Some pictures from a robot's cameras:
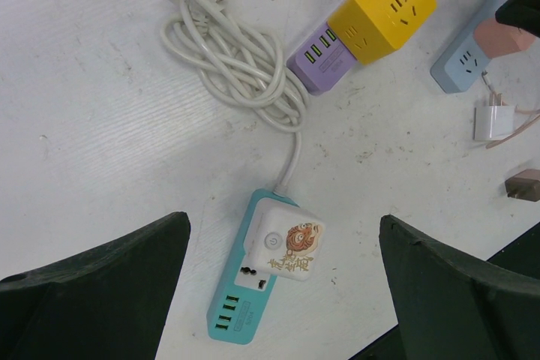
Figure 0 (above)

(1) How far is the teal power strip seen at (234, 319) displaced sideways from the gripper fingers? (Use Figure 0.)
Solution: Left 2.2 inches.
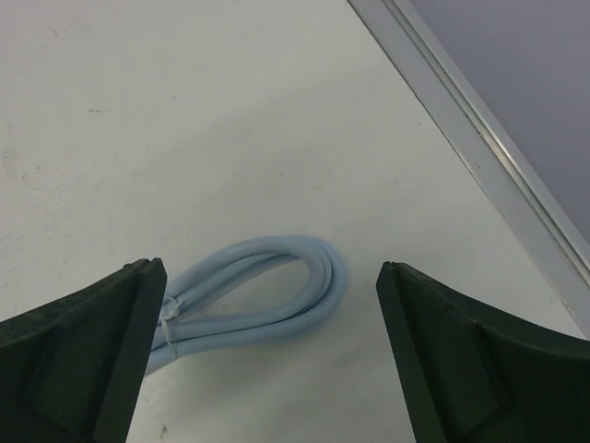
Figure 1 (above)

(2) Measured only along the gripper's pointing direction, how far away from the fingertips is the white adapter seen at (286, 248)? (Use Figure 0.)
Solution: 1.9 inches.
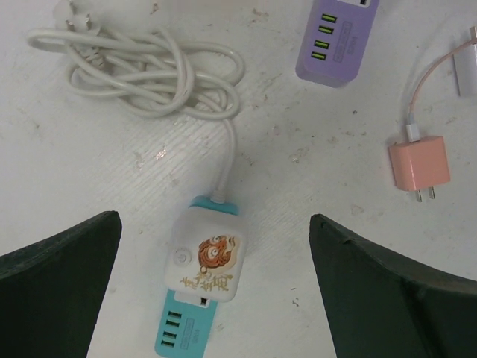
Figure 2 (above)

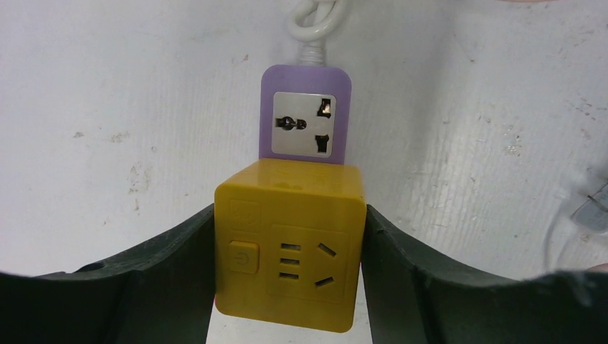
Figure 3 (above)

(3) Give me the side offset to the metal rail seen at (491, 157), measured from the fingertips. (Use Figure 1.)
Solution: Right 5.6 inches.
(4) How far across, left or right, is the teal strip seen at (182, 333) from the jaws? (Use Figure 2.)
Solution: Left 1.4 inches.
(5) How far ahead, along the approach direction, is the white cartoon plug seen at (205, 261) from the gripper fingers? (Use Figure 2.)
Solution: 0.9 inches.
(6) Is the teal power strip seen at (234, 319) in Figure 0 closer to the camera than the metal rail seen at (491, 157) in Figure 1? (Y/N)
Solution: N.
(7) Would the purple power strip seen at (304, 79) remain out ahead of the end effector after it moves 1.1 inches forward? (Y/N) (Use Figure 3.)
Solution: Y.
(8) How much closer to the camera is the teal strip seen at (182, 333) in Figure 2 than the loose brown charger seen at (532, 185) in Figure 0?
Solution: 4.0 inches.
